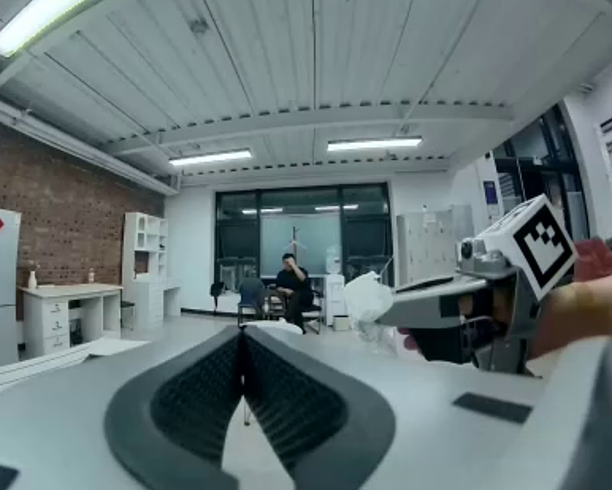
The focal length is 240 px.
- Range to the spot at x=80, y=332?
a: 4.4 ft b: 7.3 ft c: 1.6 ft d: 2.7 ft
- b: 7.3 ft
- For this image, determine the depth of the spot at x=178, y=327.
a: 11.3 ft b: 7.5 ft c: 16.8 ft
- a: 11.3 ft
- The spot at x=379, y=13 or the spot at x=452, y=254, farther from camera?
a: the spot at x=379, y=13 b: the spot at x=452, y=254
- b: the spot at x=452, y=254
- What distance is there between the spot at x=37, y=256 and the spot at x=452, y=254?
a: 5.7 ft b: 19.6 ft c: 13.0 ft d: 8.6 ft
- b: 19.6 ft
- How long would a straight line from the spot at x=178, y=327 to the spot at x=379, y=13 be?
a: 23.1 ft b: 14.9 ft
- b: 14.9 ft
